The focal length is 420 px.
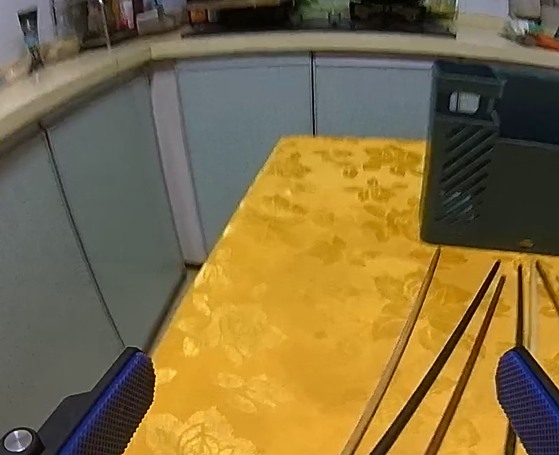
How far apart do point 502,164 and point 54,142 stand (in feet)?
2.485

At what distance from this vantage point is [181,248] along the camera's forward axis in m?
1.393

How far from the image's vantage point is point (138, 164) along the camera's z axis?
107.6cm

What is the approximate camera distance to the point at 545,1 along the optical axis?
111.5 centimetres

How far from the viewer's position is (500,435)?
0.212 metres

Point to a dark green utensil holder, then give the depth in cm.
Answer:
(530,164), 31.4 cm

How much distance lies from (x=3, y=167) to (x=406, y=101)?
0.899 metres

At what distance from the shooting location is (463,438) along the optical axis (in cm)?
21.6

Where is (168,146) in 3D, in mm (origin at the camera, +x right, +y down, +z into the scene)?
(-326, -233, 1190)

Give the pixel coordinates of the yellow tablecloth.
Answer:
(255,329)

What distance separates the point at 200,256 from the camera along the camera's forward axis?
1.396 meters

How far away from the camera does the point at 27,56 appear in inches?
37.35

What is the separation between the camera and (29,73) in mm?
958

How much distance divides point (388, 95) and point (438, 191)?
28.18 inches

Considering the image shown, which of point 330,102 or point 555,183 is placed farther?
point 330,102

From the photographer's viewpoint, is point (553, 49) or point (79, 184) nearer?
point (79, 184)

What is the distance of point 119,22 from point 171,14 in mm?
179

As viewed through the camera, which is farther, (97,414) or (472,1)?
(472,1)

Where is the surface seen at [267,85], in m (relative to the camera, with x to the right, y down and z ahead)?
(-0.036, -0.362, 1.039)
